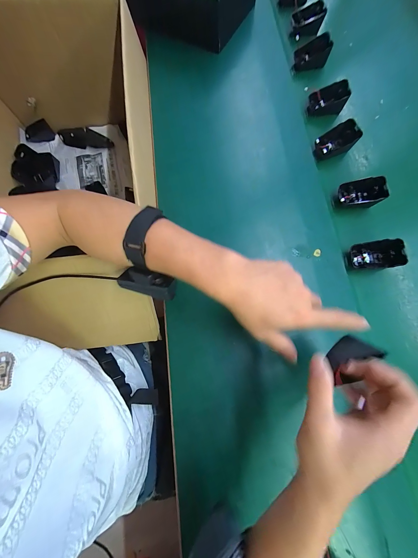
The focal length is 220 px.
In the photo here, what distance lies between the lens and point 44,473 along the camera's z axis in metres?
0.237

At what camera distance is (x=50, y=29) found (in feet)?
1.359

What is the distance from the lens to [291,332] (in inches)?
16.29

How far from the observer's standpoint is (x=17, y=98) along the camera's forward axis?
1.782 feet

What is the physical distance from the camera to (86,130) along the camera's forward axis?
59.7 centimetres

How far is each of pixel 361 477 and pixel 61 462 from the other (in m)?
0.314

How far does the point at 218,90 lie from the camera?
1.571ft

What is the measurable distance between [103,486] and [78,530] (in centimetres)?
5.4

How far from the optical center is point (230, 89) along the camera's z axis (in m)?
0.469

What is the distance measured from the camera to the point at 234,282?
0.214 metres

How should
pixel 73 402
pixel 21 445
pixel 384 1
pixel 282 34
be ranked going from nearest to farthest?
pixel 21 445 → pixel 73 402 → pixel 282 34 → pixel 384 1

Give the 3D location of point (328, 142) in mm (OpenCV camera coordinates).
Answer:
(228, -260, 416)

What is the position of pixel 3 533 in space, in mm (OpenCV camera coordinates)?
(-174, 215, 184)

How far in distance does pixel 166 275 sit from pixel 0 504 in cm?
24.4

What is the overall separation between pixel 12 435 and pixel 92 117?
2.423 ft

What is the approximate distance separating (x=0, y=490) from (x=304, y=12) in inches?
35.93

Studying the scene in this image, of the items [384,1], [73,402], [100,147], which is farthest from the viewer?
[384,1]

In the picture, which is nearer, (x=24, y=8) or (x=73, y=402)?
(x=73, y=402)

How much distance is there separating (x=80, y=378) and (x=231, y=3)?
0.731 meters

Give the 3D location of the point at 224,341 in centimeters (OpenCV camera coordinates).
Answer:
(2.8, 11.5, 40.1)

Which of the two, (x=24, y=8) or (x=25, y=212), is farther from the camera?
(x=24, y=8)

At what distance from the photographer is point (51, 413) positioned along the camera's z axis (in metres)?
0.266

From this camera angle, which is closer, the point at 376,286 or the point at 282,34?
the point at 376,286
